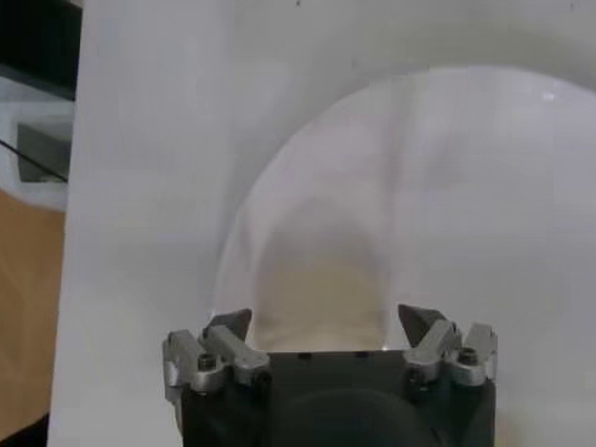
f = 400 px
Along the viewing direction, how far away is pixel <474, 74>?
25.1 cm
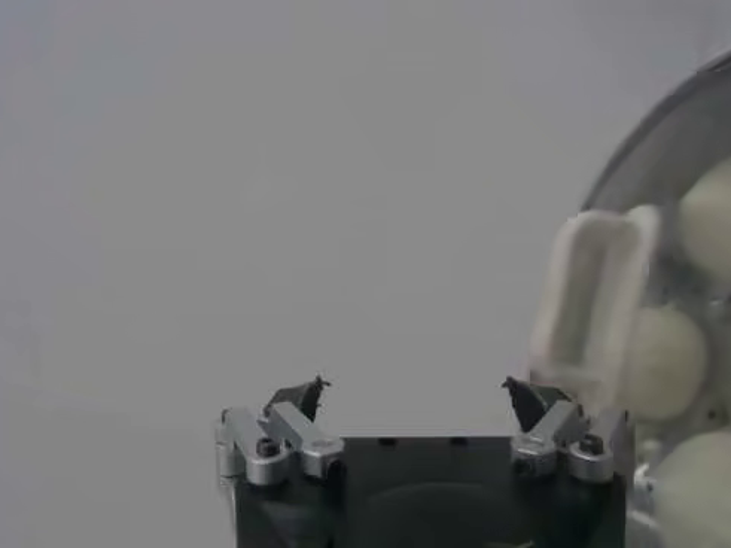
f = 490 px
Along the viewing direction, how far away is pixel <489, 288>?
59.0 cm
